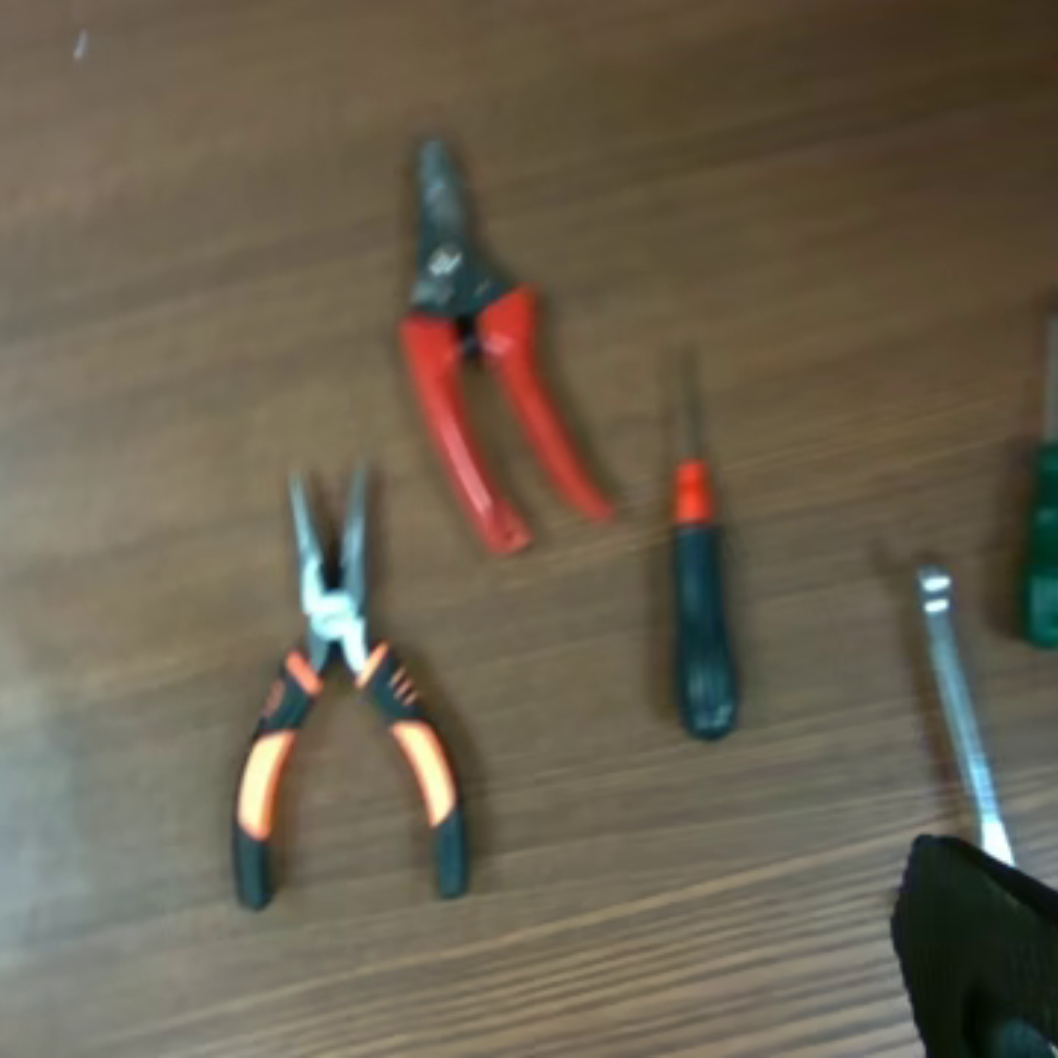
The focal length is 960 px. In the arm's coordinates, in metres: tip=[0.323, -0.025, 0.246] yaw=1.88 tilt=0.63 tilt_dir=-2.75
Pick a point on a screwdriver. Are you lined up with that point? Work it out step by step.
Screwdriver: at (1050, 562)
Spot straight below the gripper: (472, 759)
Gap right in the image ≈ 0.201 m
Gap up in the image ≈ 0.070 m
Image right, in the arm's axes = (cos(yaw), sin(yaw)) = (cos(1.88), sin(1.88)) = (-0.304, 0.953)
Image up, in the arm's axes = (-sin(yaw), cos(yaw)) = (-0.953, -0.304)
Move = gap right × image right + gap up × image up = 0.201 × (-0.304, 0.953) + 0.070 × (-0.953, -0.304) = (-0.128, 0.170) m
Target = tip + move = (0.323, -0.025) + (-0.128, 0.170) = (0.195, 0.145) m
Distance to move = √((-0.128)² + 0.170²) = 0.213 m
Lined up (within 0.02 m)? 0.213 ≥ 0.02, so no
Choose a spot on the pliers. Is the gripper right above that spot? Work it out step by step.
Pliers: at (471, 321)
Spot straight below the gripper: (472, 759)
Gap right in the image ≈ -0.001 m
Gap up in the image ≈ 0.166 m
Image right, in the arm's axes = (cos(yaw), sin(yaw)) = (cos(1.88), sin(1.88)) = (-0.304, 0.953)
Image up, in the arm's axes = (-sin(yaw), cos(yaw)) = (-0.953, -0.304)
Move = gap right × image right + gap up × image up = -0.001 × (-0.304, 0.953) + 0.166 × (-0.953, -0.304) = (-0.158, -0.051) m
Target = tip + move = (0.323, -0.025) + (-0.158, -0.051) = (0.165, -0.076) m
Distance to move = √((-0.158)² + (-0.051)²) = 0.166 m
Lined up (within 0.02 m)? 0.166 ≥ 0.02, so no
